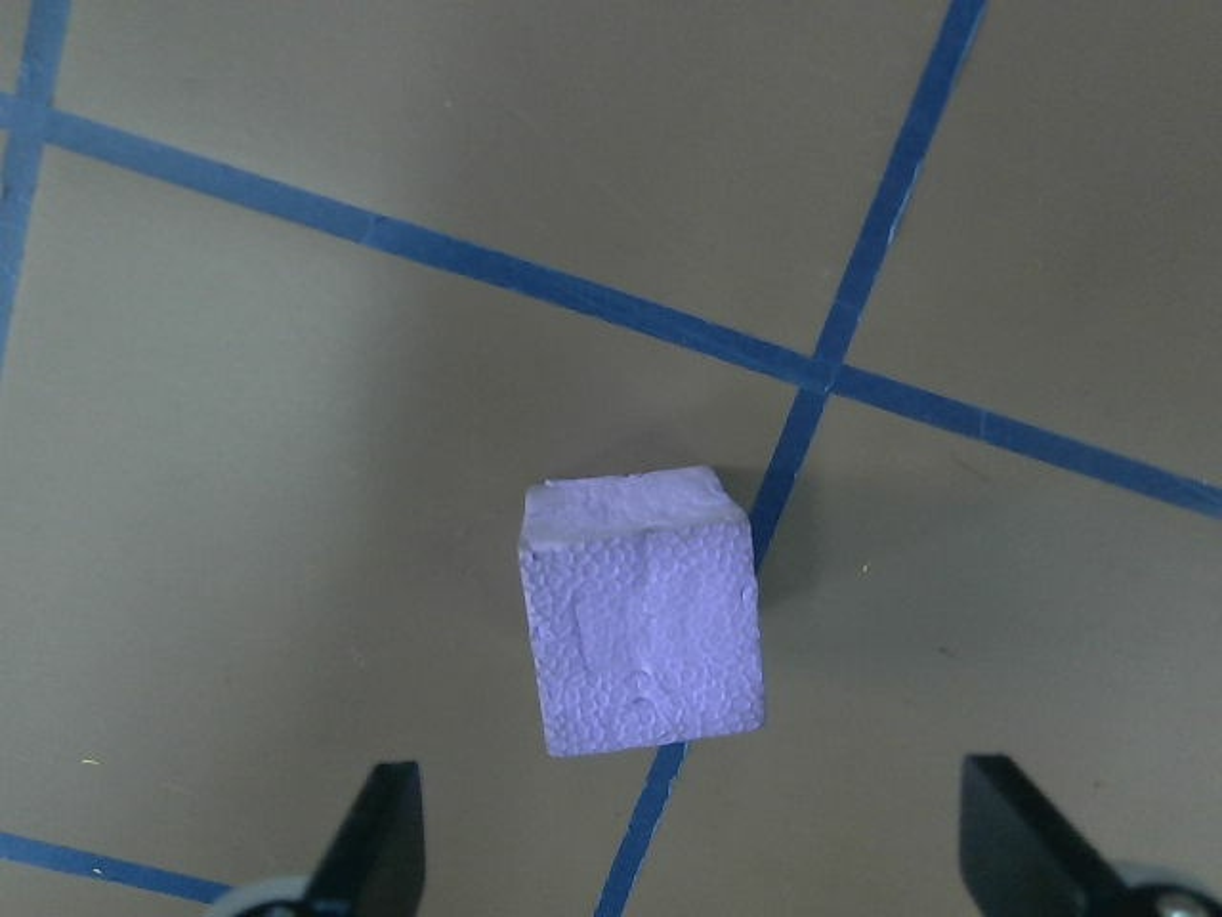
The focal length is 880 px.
Jaw opening for the block in centimeters? Digits only.

5.7

how far away is the block from the camera in this shot
Use centimeters. Digits only.

22.0

